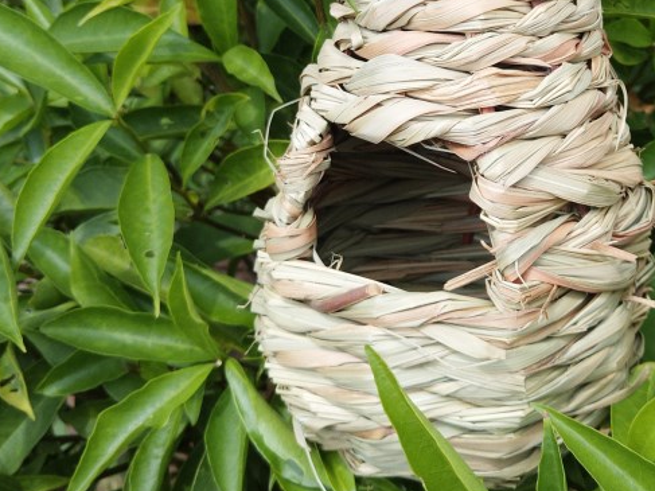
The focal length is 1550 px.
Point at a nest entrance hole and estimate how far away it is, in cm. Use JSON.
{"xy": [400, 215], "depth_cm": 49.5}
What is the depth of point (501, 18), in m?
0.395
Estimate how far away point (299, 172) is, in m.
0.410
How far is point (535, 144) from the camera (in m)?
0.391
